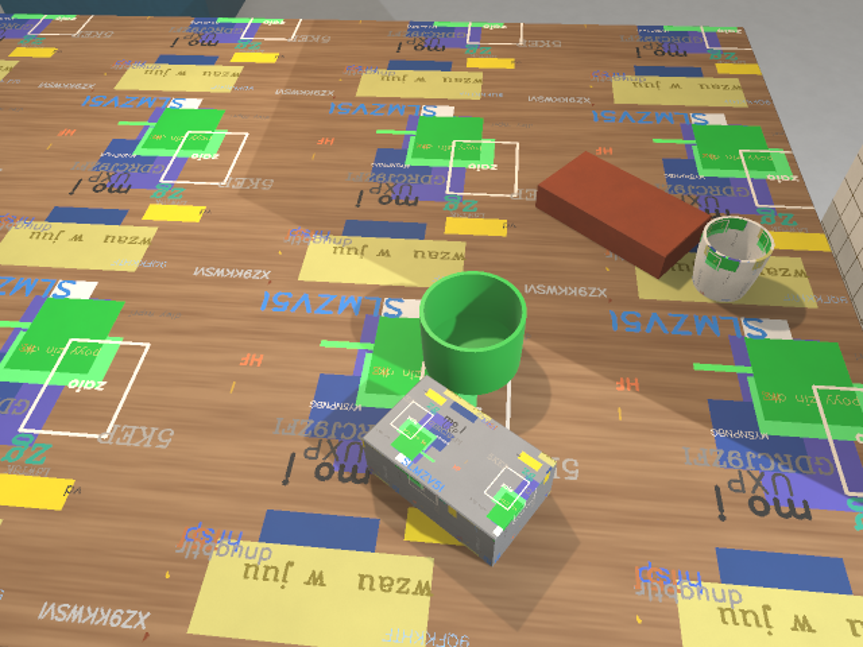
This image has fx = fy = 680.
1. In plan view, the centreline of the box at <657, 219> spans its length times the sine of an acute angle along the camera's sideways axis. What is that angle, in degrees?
about 42°
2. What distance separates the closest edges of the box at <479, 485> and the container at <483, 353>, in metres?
about 0.020 metres
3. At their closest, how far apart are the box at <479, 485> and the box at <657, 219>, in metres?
about 0.214 metres
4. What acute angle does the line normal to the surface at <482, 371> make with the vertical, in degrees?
about 89°
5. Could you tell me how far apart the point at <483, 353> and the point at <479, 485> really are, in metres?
about 0.093 metres
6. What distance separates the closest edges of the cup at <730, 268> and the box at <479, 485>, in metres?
about 0.216 metres
